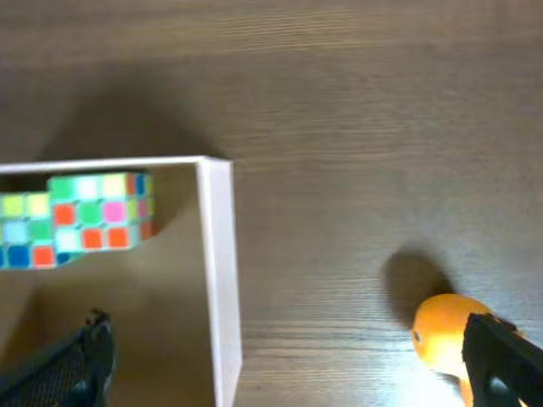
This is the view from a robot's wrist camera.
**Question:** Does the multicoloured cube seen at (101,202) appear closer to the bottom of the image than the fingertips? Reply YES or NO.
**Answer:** NO

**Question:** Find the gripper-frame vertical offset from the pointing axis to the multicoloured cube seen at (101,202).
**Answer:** 0.041 m down

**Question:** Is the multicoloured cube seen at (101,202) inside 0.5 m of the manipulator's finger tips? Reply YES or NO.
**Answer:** YES

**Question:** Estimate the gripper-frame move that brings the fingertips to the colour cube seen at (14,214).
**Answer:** 0.199 m left, then 0.049 m down, then 0.168 m forward

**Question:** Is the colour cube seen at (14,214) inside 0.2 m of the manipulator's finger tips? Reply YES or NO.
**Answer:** NO

